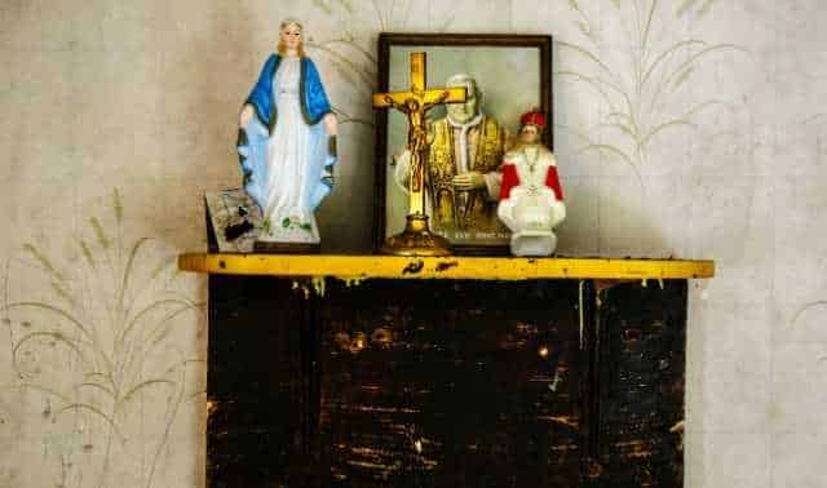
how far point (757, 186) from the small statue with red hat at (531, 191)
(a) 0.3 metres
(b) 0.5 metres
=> (b) 0.5 metres
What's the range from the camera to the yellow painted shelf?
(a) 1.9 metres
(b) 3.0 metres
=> (a) 1.9 metres
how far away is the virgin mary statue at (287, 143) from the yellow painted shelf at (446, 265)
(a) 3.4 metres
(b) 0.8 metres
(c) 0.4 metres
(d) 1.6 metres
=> (c) 0.4 metres
